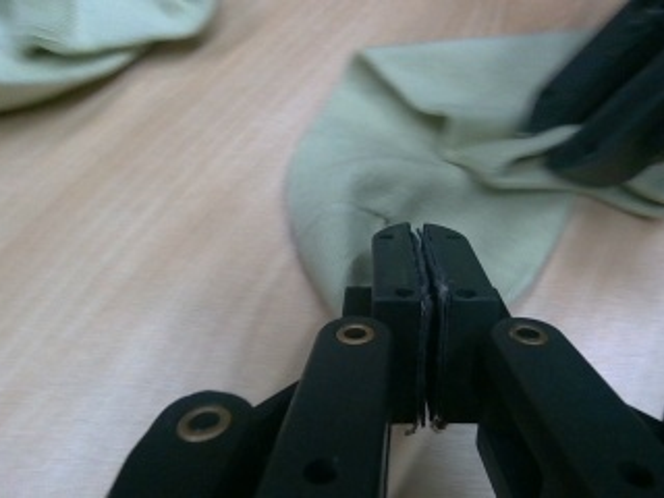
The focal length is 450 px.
Q: I need to know: is the pale green sock near column 432, row 156 over 6.7 centimeters from the camera? (Y/N)
A: Y
Q: please estimate depth for the spot at pixel column 164, row 386
A: roughly 10.6 centimeters
Q: Of the spot at pixel column 133, row 397 and the spot at pixel column 438, row 407, which has the smaller depth?
A: the spot at pixel column 438, row 407
Q: farther from camera: the spot at pixel column 405, row 463 than the spot at pixel column 399, row 32? (Y/N)
A: N
Q: camera to the spot at pixel column 579, row 285 distance pls
A: roughly 11.0 centimeters
Q: Tell me the distance from the viewpoint to the spot at pixel column 177, row 335.
A: roughly 11.1 centimeters
Q: What's the spatial distance between the spot at pixel column 177, row 335 and the pale green sock near column 432, row 156?
A: roughly 7.7 centimeters
Q: Please estimate how far the spot at pixel column 405, row 463 lies from the spot at pixel column 438, row 407.
A: roughly 2.8 centimeters
